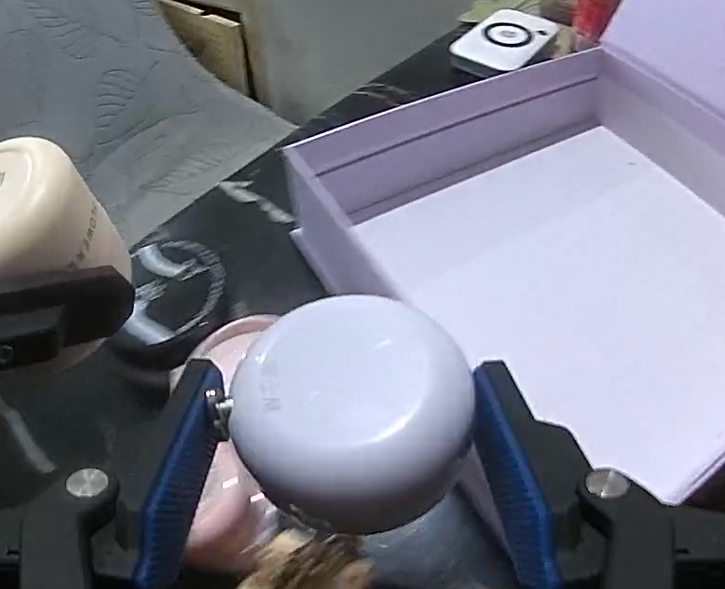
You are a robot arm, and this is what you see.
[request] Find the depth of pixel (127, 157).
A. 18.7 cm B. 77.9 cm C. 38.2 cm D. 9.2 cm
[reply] B. 77.9 cm
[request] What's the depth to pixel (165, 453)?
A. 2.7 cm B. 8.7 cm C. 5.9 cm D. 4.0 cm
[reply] B. 8.7 cm
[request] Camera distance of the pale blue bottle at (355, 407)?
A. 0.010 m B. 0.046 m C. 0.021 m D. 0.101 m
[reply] D. 0.101 m
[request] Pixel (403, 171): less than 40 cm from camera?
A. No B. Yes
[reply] B. Yes
